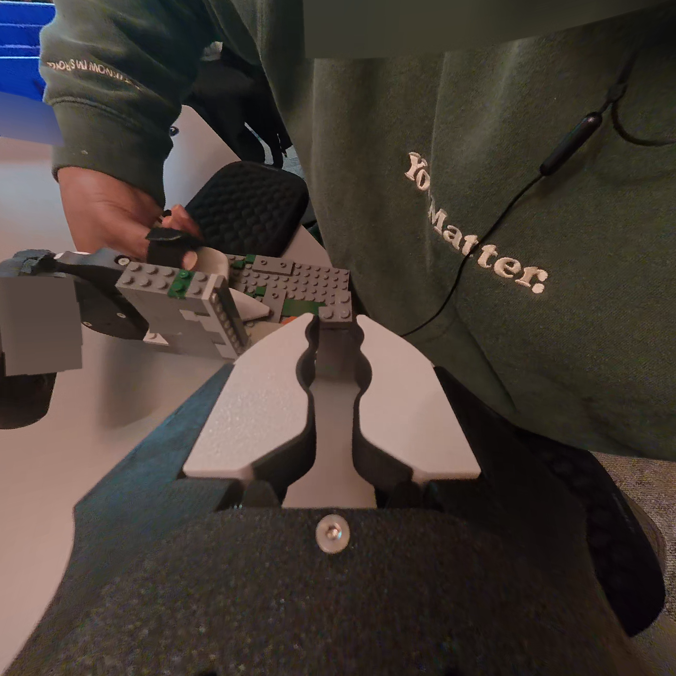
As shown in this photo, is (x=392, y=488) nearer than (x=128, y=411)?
Yes

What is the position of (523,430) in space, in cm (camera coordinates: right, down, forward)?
(16.0, 7.9, 24.4)

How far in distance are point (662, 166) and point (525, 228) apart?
49 mm

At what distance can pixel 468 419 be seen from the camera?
0.250 ft

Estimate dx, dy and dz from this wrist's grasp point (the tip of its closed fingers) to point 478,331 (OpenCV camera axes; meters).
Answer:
(0.100, 0.005, 0.055)

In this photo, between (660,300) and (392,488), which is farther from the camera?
(660,300)

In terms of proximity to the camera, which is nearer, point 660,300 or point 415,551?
point 415,551

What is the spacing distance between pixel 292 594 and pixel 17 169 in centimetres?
57.4

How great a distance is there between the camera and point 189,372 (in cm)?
25.2

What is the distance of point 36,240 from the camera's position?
12.15 inches

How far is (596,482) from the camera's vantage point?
220mm

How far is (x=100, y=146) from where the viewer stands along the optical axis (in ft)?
0.70

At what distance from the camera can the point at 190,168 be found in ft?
1.30

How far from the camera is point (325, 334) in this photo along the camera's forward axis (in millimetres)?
151

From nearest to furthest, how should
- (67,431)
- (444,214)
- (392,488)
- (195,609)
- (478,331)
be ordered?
(195,609)
(392,488)
(444,214)
(478,331)
(67,431)

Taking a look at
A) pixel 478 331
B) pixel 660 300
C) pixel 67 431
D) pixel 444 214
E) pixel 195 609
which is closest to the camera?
pixel 195 609

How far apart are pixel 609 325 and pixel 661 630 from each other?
0.23 metres

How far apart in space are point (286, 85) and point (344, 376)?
25.5cm

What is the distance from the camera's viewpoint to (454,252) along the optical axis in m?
0.18

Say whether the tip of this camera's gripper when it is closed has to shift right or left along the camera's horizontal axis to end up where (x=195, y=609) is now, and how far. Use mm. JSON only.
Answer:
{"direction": "left", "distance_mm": 19}

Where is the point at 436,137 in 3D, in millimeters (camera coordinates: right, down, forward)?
(57, -117, 166)

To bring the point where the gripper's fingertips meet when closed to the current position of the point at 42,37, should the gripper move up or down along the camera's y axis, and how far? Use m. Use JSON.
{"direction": "up", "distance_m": 0.212}

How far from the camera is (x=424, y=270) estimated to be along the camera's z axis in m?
0.22

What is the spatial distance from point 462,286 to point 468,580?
0.581 feet

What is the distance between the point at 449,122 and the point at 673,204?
4.25 inches

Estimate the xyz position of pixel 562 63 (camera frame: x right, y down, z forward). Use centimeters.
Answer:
(9.2, -11.3, 11.6)

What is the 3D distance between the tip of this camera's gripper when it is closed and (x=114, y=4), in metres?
0.30
